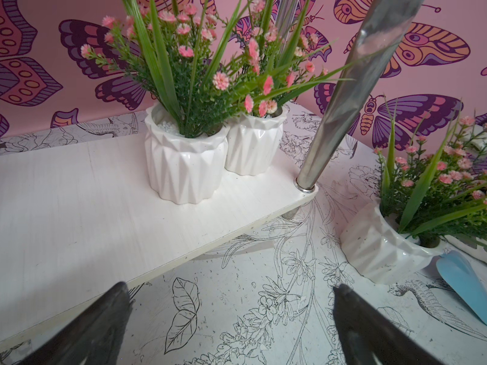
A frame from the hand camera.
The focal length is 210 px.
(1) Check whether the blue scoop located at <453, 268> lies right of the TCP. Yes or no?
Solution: Yes
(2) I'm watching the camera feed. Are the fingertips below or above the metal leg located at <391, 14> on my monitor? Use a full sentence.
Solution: The fingertips appear below the metal leg located at <391, 14> in the photo.
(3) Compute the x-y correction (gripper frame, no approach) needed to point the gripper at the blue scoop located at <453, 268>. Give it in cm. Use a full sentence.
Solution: To center the blue scoop located at <453, 268> on the tool axis, the gripper moves 31.6 cm right and 15.1 cm down.
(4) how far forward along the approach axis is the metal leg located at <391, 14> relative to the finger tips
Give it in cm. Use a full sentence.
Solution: The approach-axis offset between the TCP and the metal leg located at <391, 14> is 14.3 cm.
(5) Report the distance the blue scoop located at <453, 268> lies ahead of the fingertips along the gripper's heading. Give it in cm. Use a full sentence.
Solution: The approach depth from the fingertips to the blue scoop located at <453, 268> is about 14.4 cm.
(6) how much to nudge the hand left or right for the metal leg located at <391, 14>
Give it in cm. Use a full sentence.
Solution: The left-right offset of the metal leg located at <391, 14> with respect to the end effector is 13.0 cm right.
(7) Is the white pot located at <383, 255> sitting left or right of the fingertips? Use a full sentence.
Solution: The lateral correction needed for the white pot located at <383, 255> is to the right.
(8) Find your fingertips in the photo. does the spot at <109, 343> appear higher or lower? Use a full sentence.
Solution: The spot at <109, 343> is lower in the photo.
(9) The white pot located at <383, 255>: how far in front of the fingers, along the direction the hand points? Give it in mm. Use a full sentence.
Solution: In the gripper's forward direction, the gap from the tips to the white pot located at <383, 255> measures 122 mm.
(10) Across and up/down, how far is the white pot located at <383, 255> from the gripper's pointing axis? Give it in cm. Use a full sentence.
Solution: The sideways and vertical offset from the gripper's axis to the white pot located at <383, 255> is 18.5 cm right and 10.5 cm down.
